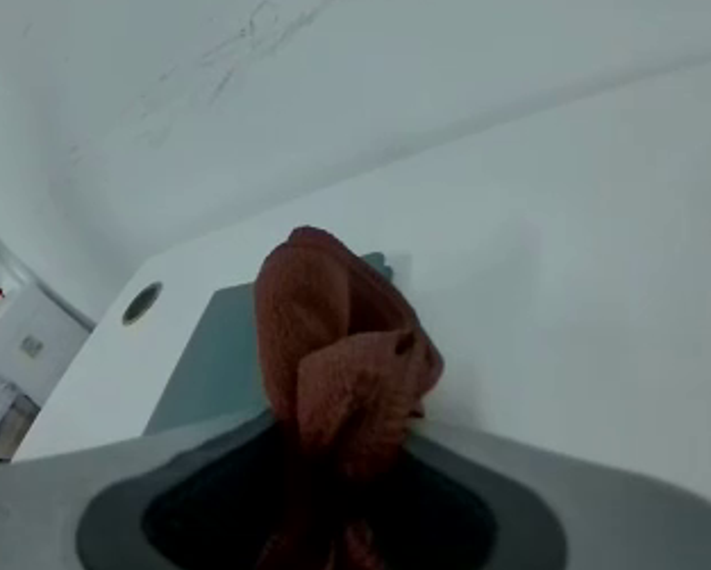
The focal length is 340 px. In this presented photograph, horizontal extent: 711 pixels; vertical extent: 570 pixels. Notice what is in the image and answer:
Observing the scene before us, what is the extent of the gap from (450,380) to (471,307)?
1.60 inches

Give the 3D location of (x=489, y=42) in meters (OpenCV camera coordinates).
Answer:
(0.111, -0.187, 0.227)

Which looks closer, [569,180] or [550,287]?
[550,287]

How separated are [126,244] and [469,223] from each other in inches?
22.98

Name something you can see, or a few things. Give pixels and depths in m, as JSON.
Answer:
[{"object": "notebook", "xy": [191, 353], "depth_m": 0.238}, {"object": "cloth", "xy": [332, 344], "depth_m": 0.109}]

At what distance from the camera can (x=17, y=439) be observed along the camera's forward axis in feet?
7.39

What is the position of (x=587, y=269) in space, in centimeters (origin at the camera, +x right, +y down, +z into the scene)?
(11.3, -0.6, 15.5)

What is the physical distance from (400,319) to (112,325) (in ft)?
1.44

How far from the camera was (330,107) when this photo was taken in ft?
0.97

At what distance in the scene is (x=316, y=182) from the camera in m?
0.36

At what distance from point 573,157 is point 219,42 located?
31.4 cm

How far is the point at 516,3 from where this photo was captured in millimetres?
201

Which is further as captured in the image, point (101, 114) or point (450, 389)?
point (101, 114)

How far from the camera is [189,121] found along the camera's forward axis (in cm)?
32.9

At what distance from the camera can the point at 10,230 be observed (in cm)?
64.9

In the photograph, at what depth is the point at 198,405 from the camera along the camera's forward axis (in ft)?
0.65

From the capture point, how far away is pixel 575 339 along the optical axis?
0.456 feet

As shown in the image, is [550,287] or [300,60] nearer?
[550,287]
